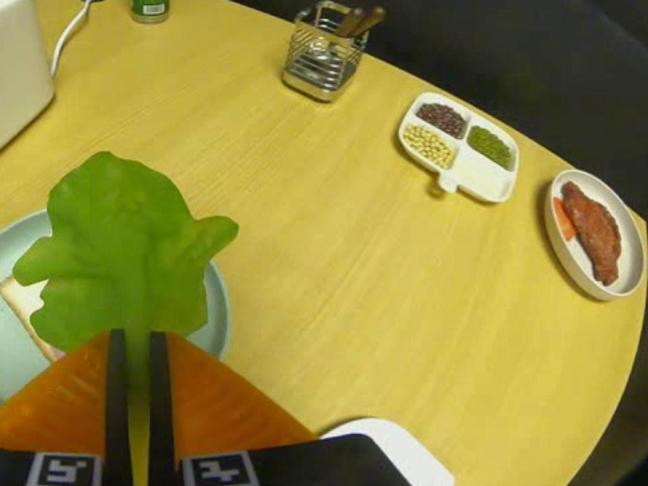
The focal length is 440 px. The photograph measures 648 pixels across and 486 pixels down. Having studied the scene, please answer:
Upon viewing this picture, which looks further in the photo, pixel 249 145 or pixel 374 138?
pixel 374 138

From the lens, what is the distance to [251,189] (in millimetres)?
404

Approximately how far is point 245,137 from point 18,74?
0.244 m

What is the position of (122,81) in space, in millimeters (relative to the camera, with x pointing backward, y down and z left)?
(-445, -221, 231)

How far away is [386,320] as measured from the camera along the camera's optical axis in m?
0.365

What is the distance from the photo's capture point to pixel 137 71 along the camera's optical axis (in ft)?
1.520

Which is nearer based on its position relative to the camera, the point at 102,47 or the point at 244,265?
the point at 244,265

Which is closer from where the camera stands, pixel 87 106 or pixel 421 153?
pixel 87 106

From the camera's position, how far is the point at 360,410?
31.6cm

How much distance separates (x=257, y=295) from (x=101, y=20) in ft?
1.717

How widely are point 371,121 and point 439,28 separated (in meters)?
0.239

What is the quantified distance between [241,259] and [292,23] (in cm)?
49.4

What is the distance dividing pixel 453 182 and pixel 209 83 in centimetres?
31.7

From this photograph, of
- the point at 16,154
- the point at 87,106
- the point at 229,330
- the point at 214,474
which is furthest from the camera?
the point at 87,106

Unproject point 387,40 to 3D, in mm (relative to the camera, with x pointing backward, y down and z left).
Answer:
(-630, -348, -126)

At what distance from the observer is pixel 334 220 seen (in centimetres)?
41.1

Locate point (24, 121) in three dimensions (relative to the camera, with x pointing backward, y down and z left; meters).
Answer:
(-0.340, -0.134, 0.288)

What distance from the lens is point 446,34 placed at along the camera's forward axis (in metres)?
0.583

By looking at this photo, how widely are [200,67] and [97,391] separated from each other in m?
0.511

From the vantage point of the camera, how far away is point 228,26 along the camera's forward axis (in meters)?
0.578

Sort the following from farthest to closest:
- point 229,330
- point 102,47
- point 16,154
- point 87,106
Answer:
point 102,47 → point 87,106 → point 16,154 → point 229,330

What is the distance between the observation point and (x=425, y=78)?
657 millimetres

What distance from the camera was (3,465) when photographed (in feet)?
0.190
